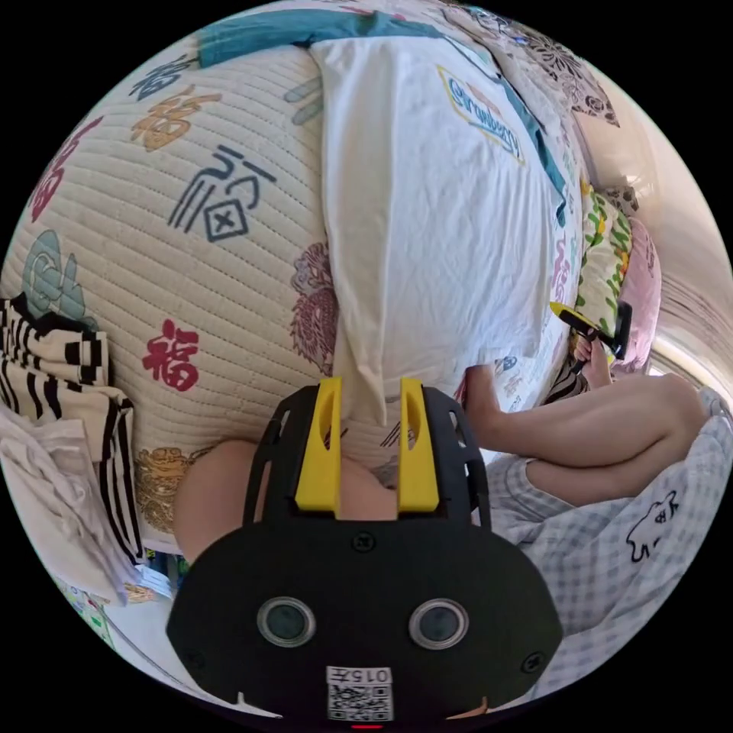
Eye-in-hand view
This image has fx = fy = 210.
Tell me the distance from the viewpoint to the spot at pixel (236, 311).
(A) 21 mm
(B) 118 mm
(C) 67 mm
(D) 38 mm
B
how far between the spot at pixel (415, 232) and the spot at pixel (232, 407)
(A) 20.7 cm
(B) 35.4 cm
A
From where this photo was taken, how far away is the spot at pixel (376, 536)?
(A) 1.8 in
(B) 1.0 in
A
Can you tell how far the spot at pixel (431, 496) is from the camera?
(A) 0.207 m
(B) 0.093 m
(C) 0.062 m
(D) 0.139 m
C
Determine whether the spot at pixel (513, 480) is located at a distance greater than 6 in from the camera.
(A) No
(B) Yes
B
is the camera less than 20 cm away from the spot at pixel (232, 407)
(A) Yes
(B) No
A
